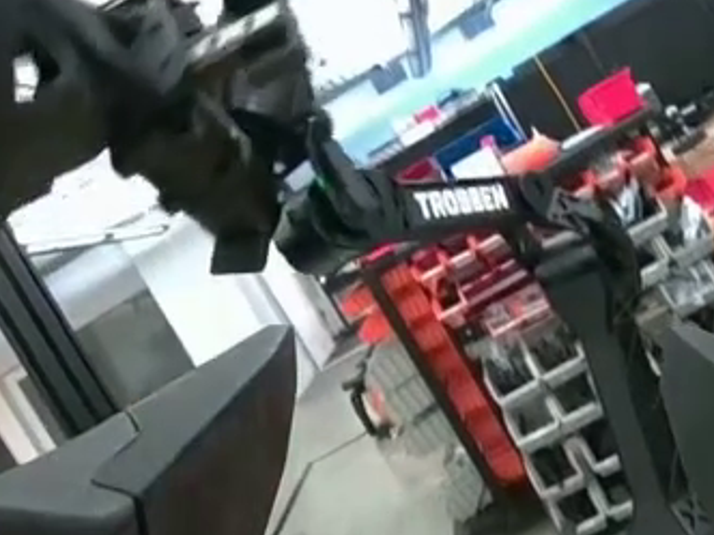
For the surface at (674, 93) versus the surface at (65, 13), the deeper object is the surface at (674, 93).
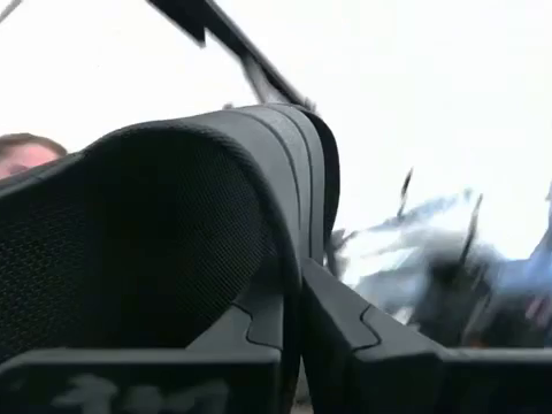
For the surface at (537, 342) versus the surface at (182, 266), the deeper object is the surface at (537, 342).
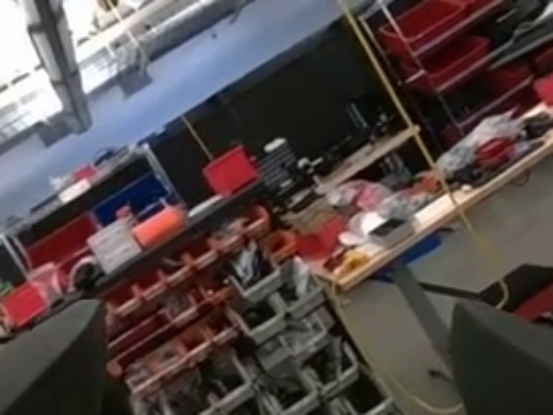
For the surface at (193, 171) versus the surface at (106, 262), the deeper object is the surface at (193, 171).
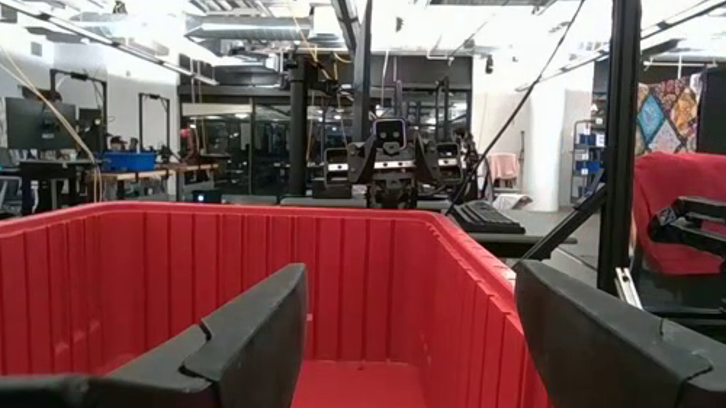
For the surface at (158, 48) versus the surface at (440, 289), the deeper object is the surface at (158, 48).
